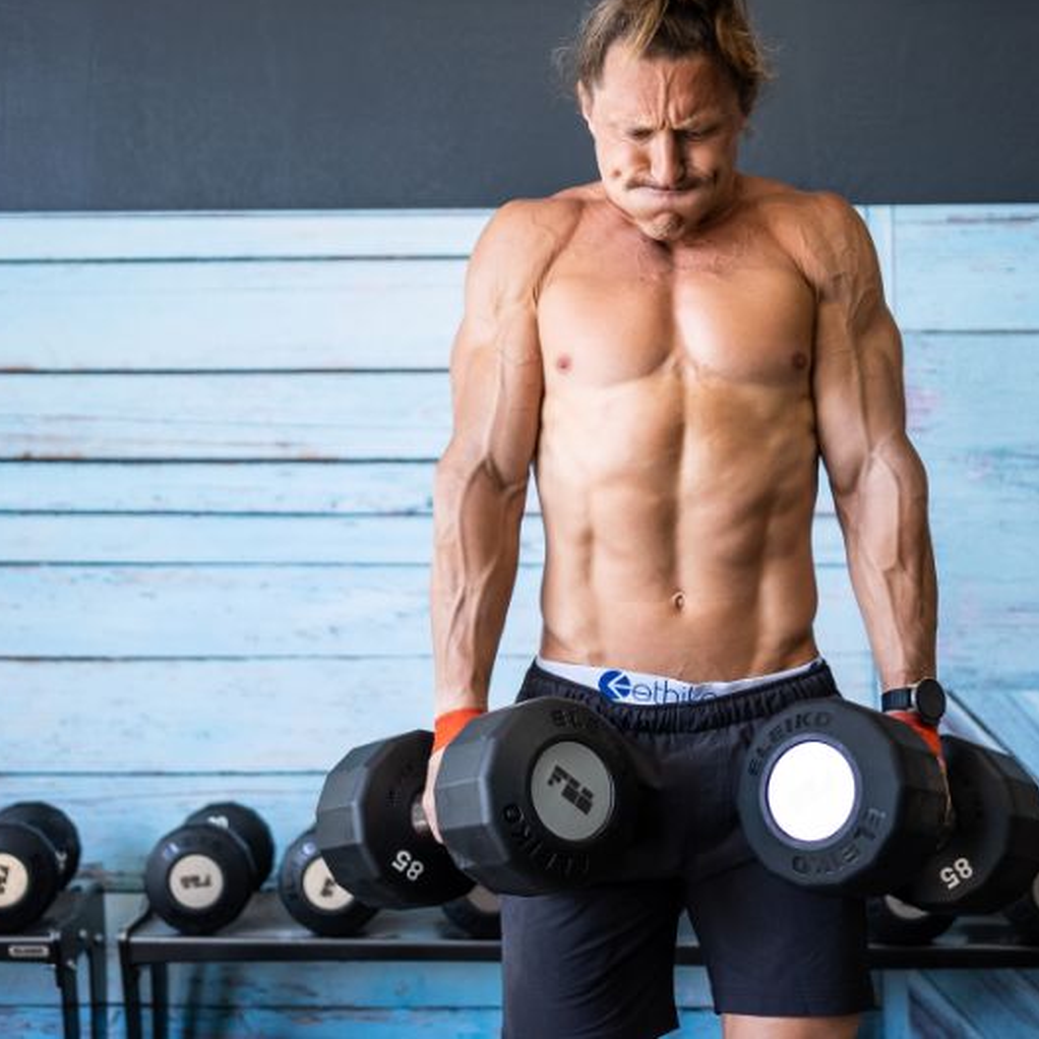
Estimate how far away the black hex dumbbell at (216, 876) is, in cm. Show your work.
Edge pixels: (252, 808), (166, 923)
Actual span ≈ 23.7 cm
Span in pixels = sqrt((252 - 166)^2 + (923 - 808)^2) = 144 px
Focal length ≈ 1590 px
Distance from the camera = focal length * actual span / span in pixels = 1590 * 23.7 / 144 = 261.7 cm
